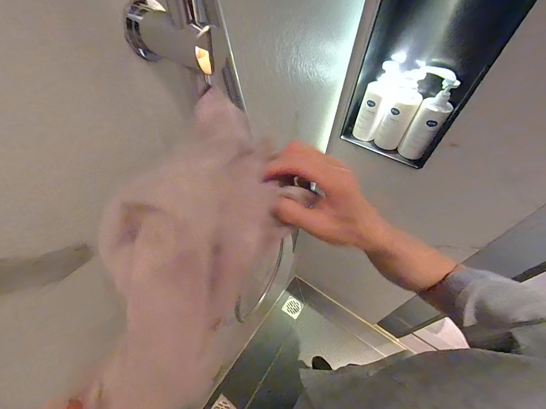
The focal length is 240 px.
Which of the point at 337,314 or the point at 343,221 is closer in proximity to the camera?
the point at 343,221

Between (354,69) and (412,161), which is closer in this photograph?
(354,69)

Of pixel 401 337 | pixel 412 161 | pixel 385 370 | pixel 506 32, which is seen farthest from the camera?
pixel 401 337

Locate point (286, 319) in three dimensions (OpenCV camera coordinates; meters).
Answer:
(0.076, 0.647, 1.324)

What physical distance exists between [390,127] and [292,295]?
1099 millimetres

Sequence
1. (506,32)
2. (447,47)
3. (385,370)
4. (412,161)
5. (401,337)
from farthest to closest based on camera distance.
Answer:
1. (401,337)
2. (412,161)
3. (447,47)
4. (506,32)
5. (385,370)

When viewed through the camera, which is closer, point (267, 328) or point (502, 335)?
point (502, 335)

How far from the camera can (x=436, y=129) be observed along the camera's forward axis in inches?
21.58

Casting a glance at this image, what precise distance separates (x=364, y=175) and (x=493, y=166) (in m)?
0.289

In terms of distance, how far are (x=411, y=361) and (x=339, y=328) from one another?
1208 mm

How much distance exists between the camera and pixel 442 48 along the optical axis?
53.8cm

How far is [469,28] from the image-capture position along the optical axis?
483 mm

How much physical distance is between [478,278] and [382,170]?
448 mm

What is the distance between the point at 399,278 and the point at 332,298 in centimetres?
115.4

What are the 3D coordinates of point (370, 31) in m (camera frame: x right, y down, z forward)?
(0.207, -0.369, 0.499)

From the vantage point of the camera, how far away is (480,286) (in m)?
0.272

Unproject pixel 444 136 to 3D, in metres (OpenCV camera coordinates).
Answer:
(0.403, -0.159, 0.550)

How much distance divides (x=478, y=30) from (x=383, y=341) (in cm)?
134.8

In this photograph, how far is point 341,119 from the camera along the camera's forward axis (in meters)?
0.661

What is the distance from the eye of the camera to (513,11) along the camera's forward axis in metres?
0.386

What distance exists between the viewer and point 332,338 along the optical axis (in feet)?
4.256

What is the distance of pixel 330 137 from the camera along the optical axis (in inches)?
27.75

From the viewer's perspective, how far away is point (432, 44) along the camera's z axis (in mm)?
559
